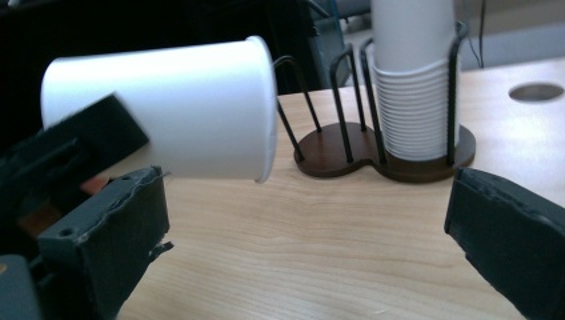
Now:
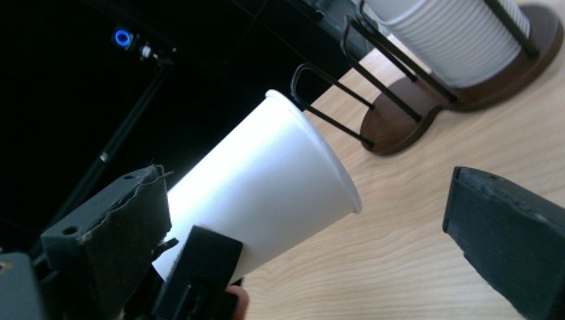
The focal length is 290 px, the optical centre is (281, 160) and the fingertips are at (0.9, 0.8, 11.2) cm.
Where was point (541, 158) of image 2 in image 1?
[416, 235]
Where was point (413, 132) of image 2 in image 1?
[340, 168]
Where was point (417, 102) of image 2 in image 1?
[357, 147]
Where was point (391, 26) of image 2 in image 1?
[379, 74]
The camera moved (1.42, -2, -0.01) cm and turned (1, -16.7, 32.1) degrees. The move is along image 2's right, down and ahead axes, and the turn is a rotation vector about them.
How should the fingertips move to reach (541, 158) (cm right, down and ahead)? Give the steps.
In image 1: (416, 235)
Lens distortion: small
Corrected for the turn = (416, 235) rotated by (-1, 16.7, -32.1) degrees = (563, 128)
Shift in y = 128 - 158 = -30 px
Pixels from centre = 128 - 160 = -32 px
Depth = (focal length · move down - pixels from centre · move ahead) / shift = (290 · (-2) - (-32) · (-0.01)) / (-30) = (-580 - 0.32) / (-30) = -580.32 / (-30) = 19.3 cm
Right of the camera ≈ 17.5 cm
Down from the camera ≈ -0.2 cm
Offset = (right, down, depth) - fingertips = (17.5, -0.2, 19.3) - (0.9, 0.8, 11.2) = (16.6, -1.0, 8.1) cm
Would closing now pinch that exact spot? no
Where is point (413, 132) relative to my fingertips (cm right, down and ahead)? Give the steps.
In image 1: (340, 168)
Lens distortion: small
Corrected for the turn = (340, 168) rotated by (-1, 16.7, -32.1) degrees = (428, 113)
Shift in y = 113 - 132 = -19 px
Pixels from centre = 113 - 160 = -47 px
Depth = (focal length · move down - pixels from centre · move ahead) / shift = (290 · (-2) - (-47) · (-0.01)) / (-19) = (-580 - 0.47) / (-19) = -580.47 / (-19) = 30.6 cm
Right of the camera = (x - centre x) · depth / focal length = (413 - 281) · 30.6 / 290 = 13.9 cm
Down from the camera = (y - centre y) · depth / focal length = (132 - 160) · 30.6 / 290 = -3.0 cm
Offset = (right, down, depth) - fingertips = (13.9, -3.0, 30.6) - (0.9, 0.8, 11.2) = (13.0, -3.8, 19.4) cm
Would closing now pinch that exact spot? no
